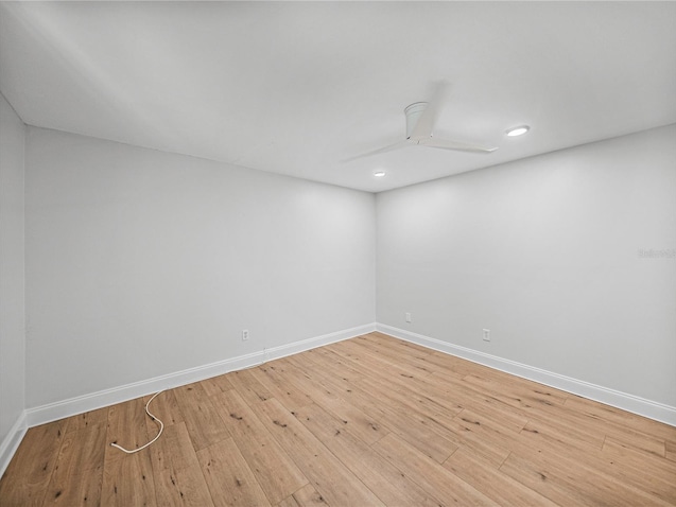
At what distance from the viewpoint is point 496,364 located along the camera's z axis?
306 cm

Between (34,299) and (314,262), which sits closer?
(34,299)

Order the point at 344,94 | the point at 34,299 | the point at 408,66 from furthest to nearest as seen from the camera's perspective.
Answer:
the point at 34,299
the point at 344,94
the point at 408,66

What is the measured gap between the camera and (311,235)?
3702 millimetres

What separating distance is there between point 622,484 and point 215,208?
3764 millimetres

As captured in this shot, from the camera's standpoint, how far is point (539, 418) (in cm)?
216

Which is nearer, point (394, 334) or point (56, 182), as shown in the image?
point (56, 182)

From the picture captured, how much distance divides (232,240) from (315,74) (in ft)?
6.75

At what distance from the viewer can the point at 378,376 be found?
290 cm

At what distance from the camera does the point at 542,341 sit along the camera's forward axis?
2732 millimetres

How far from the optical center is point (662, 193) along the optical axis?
2113 millimetres

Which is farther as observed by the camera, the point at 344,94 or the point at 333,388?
the point at 333,388

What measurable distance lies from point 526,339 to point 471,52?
2788 millimetres

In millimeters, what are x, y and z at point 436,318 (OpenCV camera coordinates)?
(1349, 893, 3654)

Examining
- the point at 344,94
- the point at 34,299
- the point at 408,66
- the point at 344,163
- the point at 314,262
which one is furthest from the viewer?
the point at 314,262

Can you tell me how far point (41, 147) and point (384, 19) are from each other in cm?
268

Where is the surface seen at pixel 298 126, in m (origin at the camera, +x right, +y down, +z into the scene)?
(-0.31, -1.00, 2.11)

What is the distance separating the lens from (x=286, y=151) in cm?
263

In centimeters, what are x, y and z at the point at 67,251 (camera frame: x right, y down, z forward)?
(-220, -1, 218)

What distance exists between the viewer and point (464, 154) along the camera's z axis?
2695 millimetres

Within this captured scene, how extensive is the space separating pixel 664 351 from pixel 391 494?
7.99 ft

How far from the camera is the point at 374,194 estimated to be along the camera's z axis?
177 inches

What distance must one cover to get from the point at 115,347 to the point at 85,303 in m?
0.45
